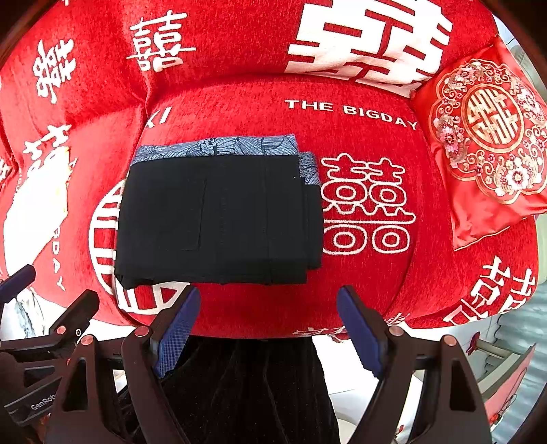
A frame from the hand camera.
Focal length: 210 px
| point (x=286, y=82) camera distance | 37.0 cm |
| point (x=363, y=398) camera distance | 74.6 cm |
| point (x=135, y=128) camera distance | 38.2 cm |
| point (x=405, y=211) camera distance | 30.5 cm |
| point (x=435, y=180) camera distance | 31.0 cm |
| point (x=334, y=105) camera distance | 35.2 cm |
